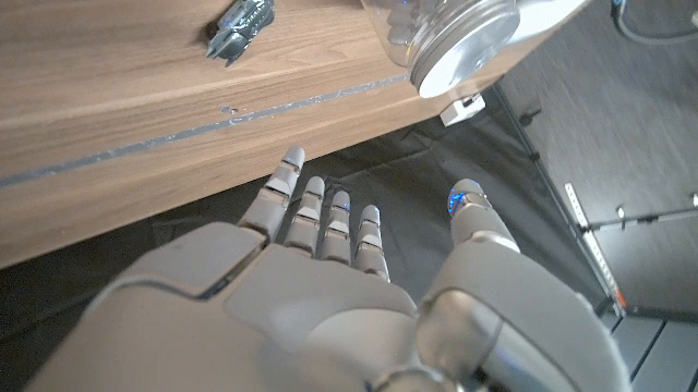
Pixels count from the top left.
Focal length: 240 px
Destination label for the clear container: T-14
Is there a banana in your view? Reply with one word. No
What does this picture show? A grey robotic hand with its fingers extended is in front of a wooden surface that holds a clear container with a silver lid and a small dark object.
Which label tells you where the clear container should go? The clear container should go to T-14.
please estimate depth for the point at (x=242, y=25)
Report lengths in centimetres. Format: JSON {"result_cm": 21.9}
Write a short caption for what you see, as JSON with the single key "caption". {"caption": "A robotic hand reaching out beside a wooden tabletop"}
